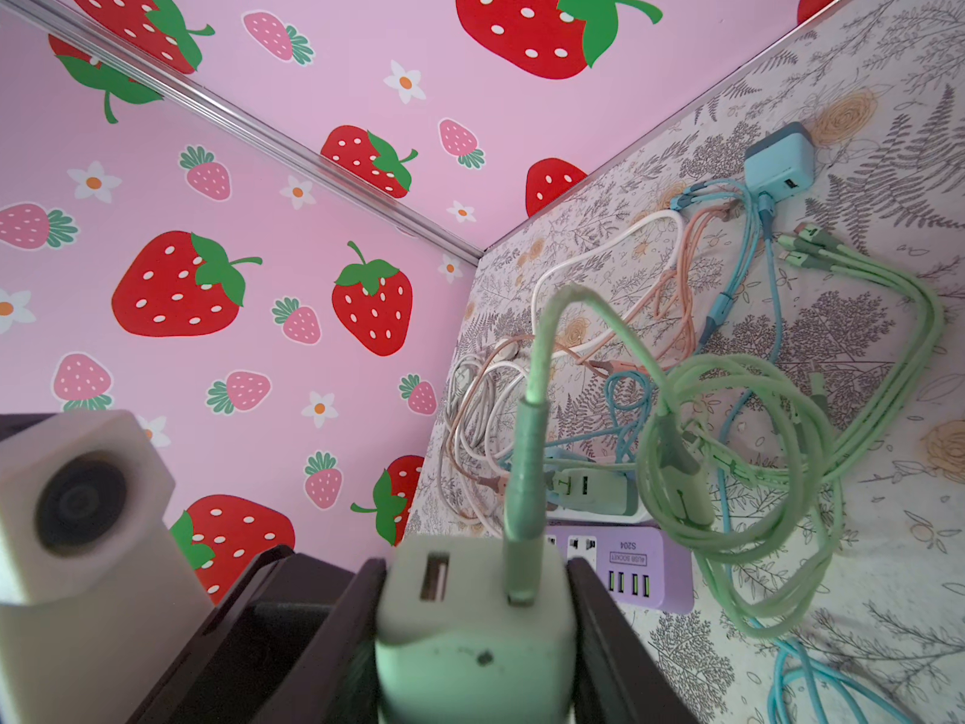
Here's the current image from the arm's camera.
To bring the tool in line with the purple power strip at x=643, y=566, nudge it right.
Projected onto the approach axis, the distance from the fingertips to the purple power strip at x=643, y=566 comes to 13.1 cm.
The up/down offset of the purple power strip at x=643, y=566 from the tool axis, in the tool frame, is 17.0 cm down.
